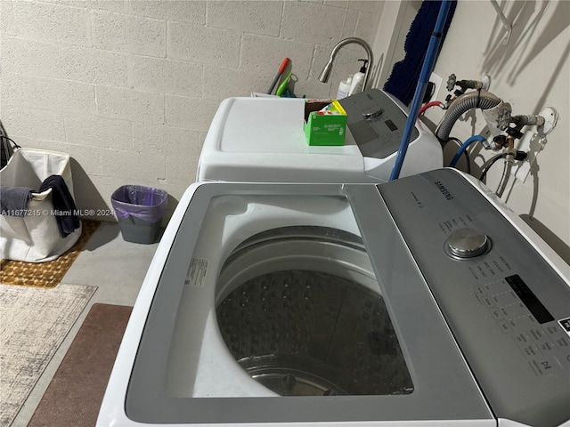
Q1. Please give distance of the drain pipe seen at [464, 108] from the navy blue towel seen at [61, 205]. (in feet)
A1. 6.7 feet.

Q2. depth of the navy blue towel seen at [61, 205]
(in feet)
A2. 9.6 feet.

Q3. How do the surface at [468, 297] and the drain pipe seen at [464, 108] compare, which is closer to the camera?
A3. The surface at [468, 297].

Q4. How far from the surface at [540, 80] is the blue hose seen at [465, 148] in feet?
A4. 1.0 feet.

